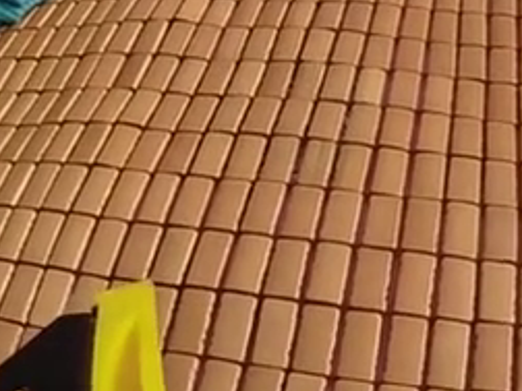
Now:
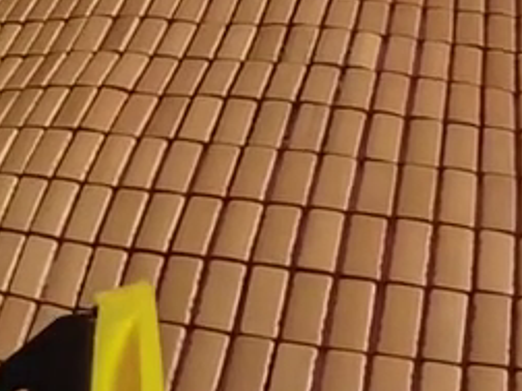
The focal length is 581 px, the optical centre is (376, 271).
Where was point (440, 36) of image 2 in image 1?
[443, 70]
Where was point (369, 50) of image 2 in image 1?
[374, 85]
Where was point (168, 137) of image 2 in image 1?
[181, 172]
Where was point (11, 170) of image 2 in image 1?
[29, 205]
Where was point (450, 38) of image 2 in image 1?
[453, 72]
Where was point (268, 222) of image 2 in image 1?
[277, 255]
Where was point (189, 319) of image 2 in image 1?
[202, 350]
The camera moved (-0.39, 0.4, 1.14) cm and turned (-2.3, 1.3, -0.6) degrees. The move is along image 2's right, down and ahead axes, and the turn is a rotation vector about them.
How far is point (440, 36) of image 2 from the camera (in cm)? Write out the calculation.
In image 1: (443, 70)
Lens distortion: too large to triangulate
Depth by eye ≈ 39.1 cm
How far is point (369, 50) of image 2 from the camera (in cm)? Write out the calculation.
In image 1: (374, 85)
Lens distortion: too large to triangulate
Depth by eye ≈ 38.2 cm
